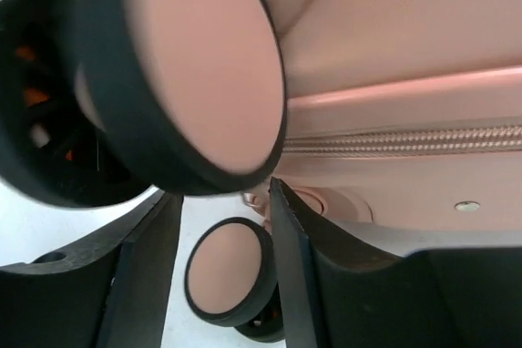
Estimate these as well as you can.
Please say if the zip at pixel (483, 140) is on the left or right of the tool.
Right.
Please report the left/right offset of the wheel at pixel (230, 277) from the gripper.
Right: 1 mm.
